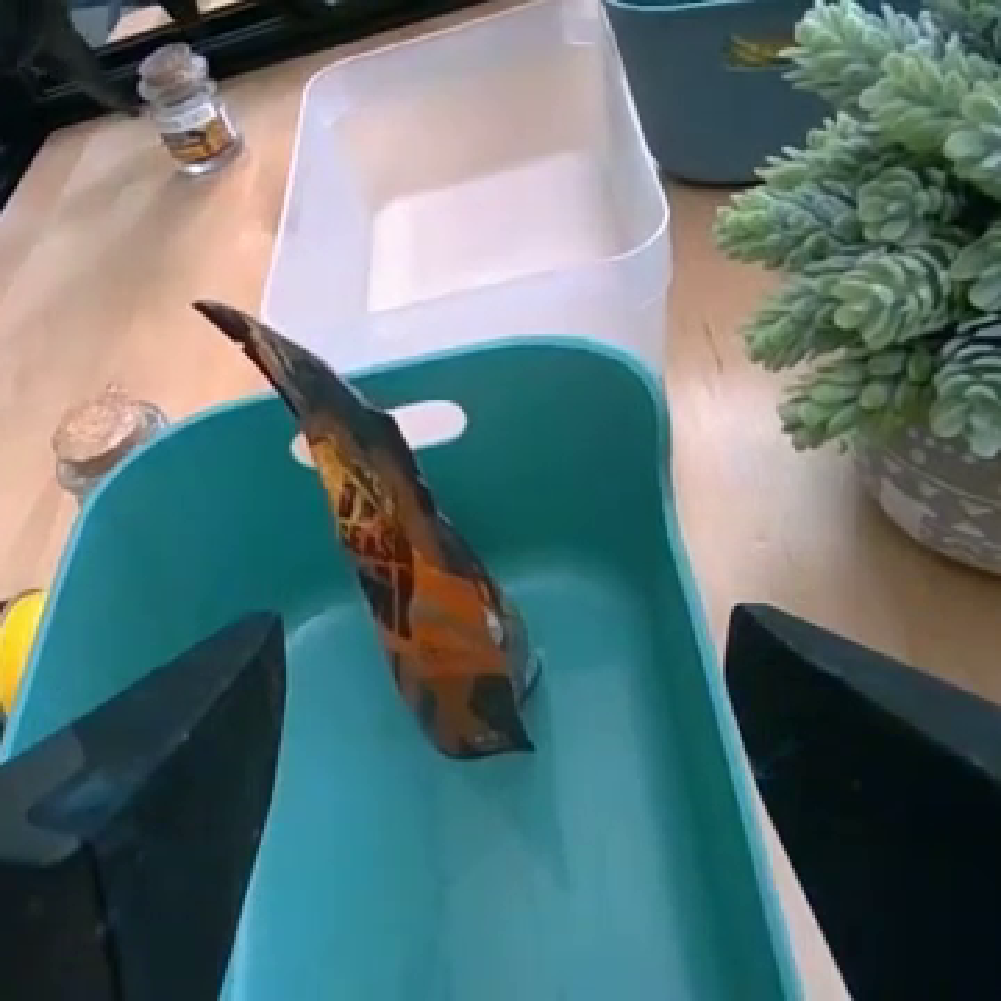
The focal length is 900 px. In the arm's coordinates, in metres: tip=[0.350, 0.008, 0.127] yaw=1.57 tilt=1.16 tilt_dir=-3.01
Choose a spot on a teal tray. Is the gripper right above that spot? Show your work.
Teal tray: pixel (549, 874)
Going straight down, the gripper lands at: (621, 975)
Error right in the picture ~ -0.013 m
Error up in the picture ~ 0.023 m
Picture right, in the arm's axes = (cos(yaw), sin(yaw)) = (cos(1.57), sin(1.57)) = (0.001, 1.000)
Picture up, in the arm's axes = (-sin(yaw), cos(yaw)) = (-1.000, 0.001)
Move = error right * picture right + error up * picture up = -0.013 * (0.001, 1.000) + 0.023 * (-1.000, 0.001) = (-0.023, -0.013) m
New position = tip + move = (0.350, 0.008) + (-0.023, -0.013) = (0.327, -0.005) m
Length of the move = sqrt((-0.023)**2 + (-0.013)**2) = 0.026 m
Lined up (within 0.02 m)? 0.026 >= 0.02, so no
